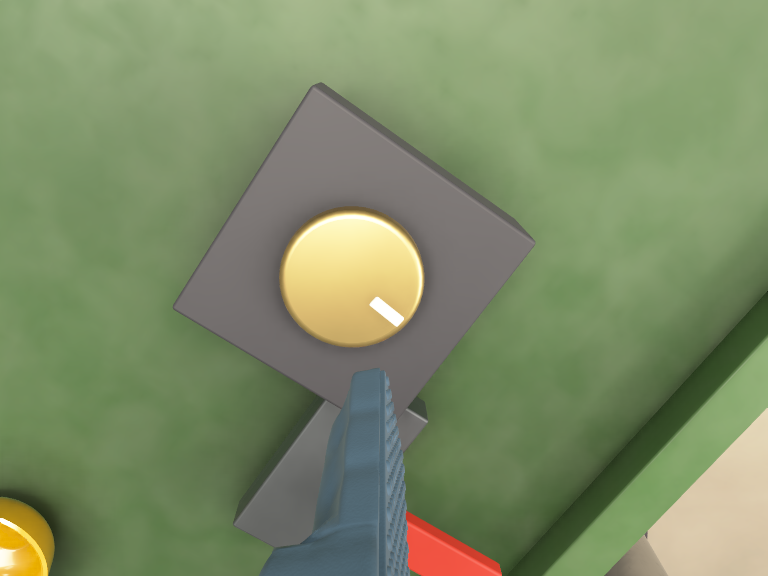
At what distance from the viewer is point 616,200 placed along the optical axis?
0.39 m

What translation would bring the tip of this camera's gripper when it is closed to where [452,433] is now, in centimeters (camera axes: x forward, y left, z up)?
(24.2, -4.2, -5.7)

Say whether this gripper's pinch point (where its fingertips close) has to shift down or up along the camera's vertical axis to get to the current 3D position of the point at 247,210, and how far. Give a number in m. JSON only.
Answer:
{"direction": "up", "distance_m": 0.076}

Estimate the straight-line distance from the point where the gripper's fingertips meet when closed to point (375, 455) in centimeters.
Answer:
4.9

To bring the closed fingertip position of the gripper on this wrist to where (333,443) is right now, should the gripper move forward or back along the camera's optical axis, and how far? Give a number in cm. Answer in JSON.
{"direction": "back", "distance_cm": 2.2}

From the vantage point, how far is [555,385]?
16.99 inches

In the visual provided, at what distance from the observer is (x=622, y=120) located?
378 millimetres

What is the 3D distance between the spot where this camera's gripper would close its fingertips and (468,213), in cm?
14.3

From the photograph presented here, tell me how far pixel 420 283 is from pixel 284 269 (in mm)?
65

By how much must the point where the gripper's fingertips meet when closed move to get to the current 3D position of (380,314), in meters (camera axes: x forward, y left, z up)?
(0.122, 0.006, 0.026)

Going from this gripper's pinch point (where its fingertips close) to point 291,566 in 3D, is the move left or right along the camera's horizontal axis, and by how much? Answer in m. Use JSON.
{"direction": "left", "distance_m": 0.021}

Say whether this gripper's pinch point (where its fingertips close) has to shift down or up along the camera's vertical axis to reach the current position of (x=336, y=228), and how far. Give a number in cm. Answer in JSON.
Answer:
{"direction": "up", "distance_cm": 6.7}

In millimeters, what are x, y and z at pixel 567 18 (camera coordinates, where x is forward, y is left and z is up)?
(360, -99, 146)

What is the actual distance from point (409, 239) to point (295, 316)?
67 millimetres

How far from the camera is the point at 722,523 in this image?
149.3 centimetres

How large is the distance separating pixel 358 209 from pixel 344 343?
0.219 ft

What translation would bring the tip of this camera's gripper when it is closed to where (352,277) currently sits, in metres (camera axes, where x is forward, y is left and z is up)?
(0.115, 0.019, 0.044)

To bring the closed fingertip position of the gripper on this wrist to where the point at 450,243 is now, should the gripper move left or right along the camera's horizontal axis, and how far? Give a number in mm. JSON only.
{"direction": "right", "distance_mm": 28}

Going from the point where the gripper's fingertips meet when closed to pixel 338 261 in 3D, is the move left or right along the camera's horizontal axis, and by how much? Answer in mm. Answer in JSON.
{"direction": "left", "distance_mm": 25}

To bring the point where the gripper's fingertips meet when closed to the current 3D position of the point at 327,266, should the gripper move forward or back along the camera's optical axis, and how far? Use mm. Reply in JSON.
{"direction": "forward", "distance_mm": 113}
